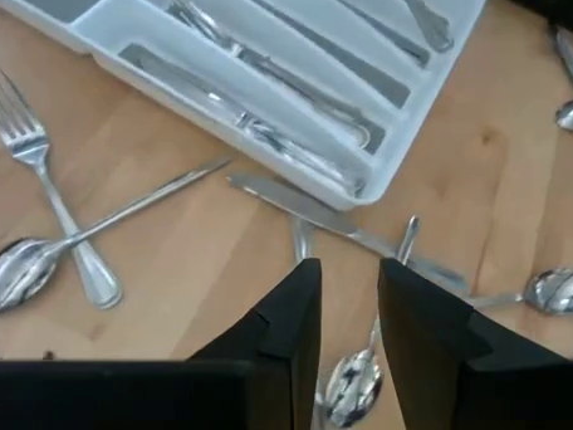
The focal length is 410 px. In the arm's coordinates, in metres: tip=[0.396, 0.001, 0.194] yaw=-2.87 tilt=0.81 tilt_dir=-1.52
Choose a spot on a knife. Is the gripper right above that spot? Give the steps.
Knife: at (339, 229)
Spot straight below the gripper: (270, 352)
Gap right in the image ≈ 0.051 m
Gap up in the image ≈ 0.094 m
Image right, in the arm's axes = (cos(yaw), sin(yaw)) = (cos(-2.87), sin(-2.87)) = (-0.963, -0.268)
Image up, in the arm's axes = (-sin(yaw), cos(yaw)) = (0.268, -0.963)
Move = gap right * image right + gap up * image up = 0.051 * (-0.963, -0.268) + 0.094 * (0.268, -0.963) = (-0.024, -0.104) m
Goal = tip + move = (0.396, 0.001) + (-0.024, -0.104) = (0.372, -0.103) m
Length of the move = sqrt((-0.024)^2 + (-0.104)^2) = 0.107 m
Lined up (within 0.02 m)? 0.107 >= 0.02, so no
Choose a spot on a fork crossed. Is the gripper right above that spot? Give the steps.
Fork crossed: at (97, 277)
Spot straight below the gripper: (270, 352)
Gap right in the image ≈ -0.121 m
Gap up in the image ≈ 0.046 m
Image right, in the arm's axes = (cos(yaw), sin(yaw)) = (cos(-2.87), sin(-2.87)) = (-0.963, -0.268)
Image up, in the arm's axes = (-sin(yaw), cos(yaw)) = (0.268, -0.963)
Move = gap right * image right + gap up * image up = -0.121 * (-0.963, -0.268) + 0.046 * (0.268, -0.963) = (0.129, -0.012) m
Goal = tip + move = (0.396, 0.001) + (0.129, -0.012) = (0.525, -0.011) m
Length of the move = sqrt(0.129^2 + (-0.012)^2) = 0.130 m
Lined up (within 0.02 m)? 0.130 >= 0.02, so no
